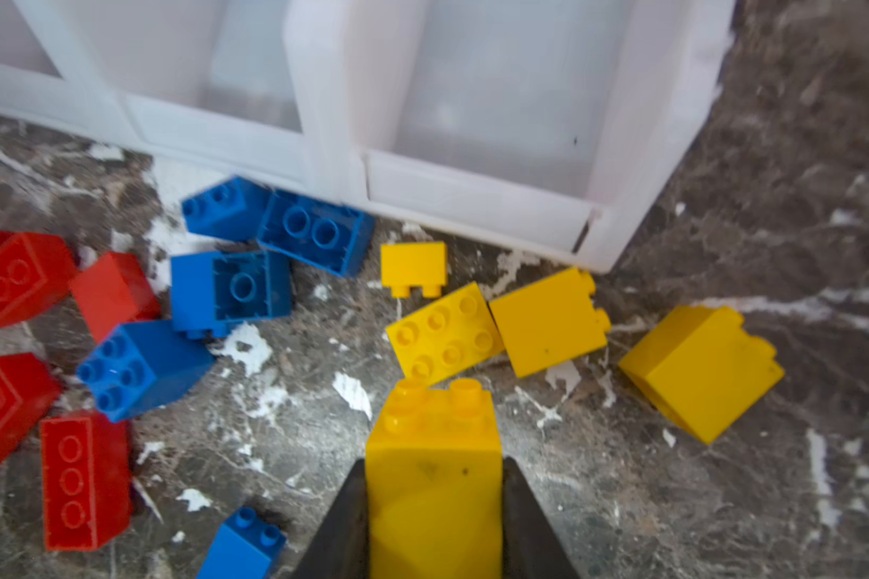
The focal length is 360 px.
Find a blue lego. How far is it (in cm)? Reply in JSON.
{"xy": [143, 365], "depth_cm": 16.9}
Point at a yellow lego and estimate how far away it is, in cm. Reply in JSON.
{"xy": [432, 446], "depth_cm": 7.9}
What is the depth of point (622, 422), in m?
0.171
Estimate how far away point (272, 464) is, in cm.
19.8
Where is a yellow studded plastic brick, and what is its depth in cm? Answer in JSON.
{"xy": [550, 321], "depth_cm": 14.8}
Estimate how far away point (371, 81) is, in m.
0.144
